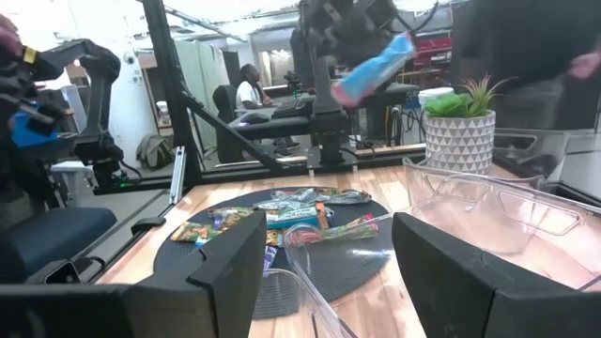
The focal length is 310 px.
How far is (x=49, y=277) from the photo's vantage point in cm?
36.0

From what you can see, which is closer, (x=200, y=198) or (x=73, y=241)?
(x=200, y=198)

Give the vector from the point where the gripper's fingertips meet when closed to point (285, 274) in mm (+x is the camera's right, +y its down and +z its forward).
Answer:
(-30, 112, 274)

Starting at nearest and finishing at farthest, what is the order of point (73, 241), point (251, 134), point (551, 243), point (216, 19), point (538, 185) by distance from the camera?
point (551, 243) → point (538, 185) → point (251, 134) → point (73, 241) → point (216, 19)

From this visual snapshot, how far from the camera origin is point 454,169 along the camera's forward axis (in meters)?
0.628

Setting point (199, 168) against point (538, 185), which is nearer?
point (538, 185)

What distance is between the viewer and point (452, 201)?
0.443m

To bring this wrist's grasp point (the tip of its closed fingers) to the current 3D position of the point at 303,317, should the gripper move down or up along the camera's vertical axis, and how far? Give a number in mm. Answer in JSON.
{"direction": "down", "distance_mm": 137}

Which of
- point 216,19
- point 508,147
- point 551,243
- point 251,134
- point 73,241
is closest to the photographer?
point 551,243

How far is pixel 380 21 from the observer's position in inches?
17.44

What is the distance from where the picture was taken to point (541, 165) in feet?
1.894

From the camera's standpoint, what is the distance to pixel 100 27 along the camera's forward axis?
10.735 ft

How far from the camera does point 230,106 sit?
3.405 metres

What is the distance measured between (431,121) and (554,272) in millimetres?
372

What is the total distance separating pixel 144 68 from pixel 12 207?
8.886 feet

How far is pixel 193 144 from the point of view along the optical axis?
77.0cm

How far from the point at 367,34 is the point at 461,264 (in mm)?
429

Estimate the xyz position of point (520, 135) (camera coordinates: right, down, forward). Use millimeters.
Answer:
(457, -73, 627)

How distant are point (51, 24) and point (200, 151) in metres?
3.293

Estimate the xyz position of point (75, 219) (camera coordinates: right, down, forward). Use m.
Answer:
(-1.148, 0.248, 1.536)

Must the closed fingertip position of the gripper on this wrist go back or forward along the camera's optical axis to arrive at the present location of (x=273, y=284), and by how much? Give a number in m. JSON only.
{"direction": "forward", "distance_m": 0.265}

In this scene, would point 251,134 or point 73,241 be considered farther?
point 73,241

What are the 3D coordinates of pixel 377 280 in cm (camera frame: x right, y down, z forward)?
(9.3, 13.2, 36.6)

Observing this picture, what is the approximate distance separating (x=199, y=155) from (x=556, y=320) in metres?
0.814

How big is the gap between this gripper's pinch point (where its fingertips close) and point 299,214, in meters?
0.377

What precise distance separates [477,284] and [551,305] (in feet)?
0.053

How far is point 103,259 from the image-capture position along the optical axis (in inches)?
18.88
